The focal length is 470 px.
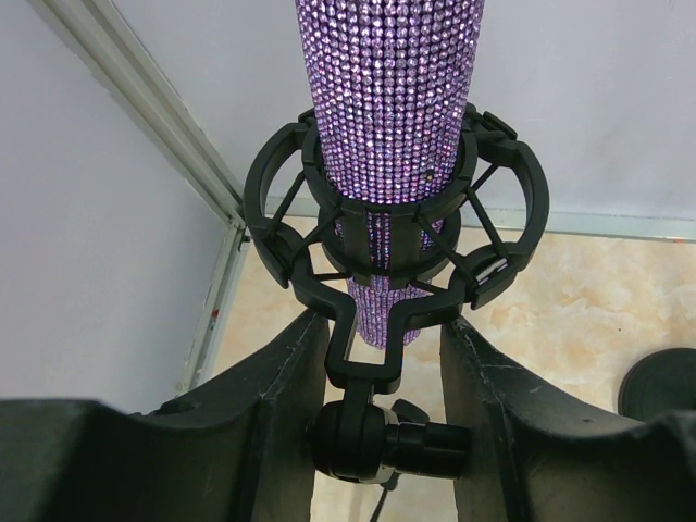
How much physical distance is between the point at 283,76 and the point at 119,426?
0.373 metres

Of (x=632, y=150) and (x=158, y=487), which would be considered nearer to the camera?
(x=158, y=487)

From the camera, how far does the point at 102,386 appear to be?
0.398 m

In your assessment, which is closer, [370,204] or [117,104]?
[370,204]

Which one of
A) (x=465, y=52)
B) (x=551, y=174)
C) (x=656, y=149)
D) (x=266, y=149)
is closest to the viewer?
(x=465, y=52)

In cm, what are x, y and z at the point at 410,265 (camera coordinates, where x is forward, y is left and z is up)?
(15.0, -2.0, -0.2)

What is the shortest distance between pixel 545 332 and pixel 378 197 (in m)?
0.333

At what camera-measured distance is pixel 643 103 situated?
32.6 cm

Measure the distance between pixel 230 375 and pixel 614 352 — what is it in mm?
389

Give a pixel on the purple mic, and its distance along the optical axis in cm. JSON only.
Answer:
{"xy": [393, 98], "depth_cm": 10.1}

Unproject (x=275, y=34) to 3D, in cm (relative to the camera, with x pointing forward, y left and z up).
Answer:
(34.0, 5.1, 16.3)

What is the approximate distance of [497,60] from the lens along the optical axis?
31.9cm

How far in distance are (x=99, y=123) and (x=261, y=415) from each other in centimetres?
37.4

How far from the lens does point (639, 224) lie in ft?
1.408

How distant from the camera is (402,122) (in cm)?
10.6

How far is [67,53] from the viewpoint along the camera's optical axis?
343mm

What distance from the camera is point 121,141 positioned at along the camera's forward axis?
39.8cm

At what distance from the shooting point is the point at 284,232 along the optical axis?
14.4cm

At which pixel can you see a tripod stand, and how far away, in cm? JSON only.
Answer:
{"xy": [388, 440], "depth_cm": 10.2}
